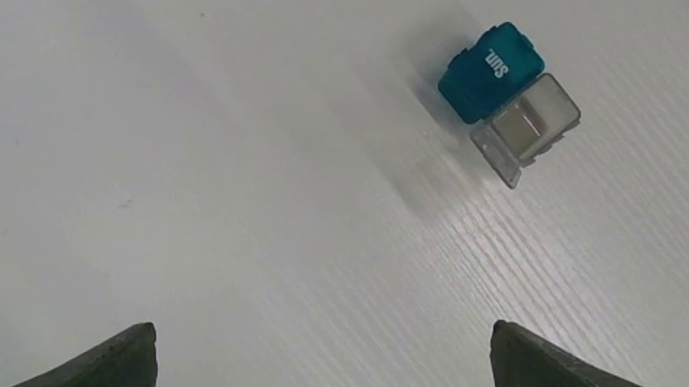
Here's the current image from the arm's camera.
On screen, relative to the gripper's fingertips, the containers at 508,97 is higher.
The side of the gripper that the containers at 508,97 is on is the right.
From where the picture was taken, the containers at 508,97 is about 10.0 in away.
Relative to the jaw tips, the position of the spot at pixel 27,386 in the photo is lower.
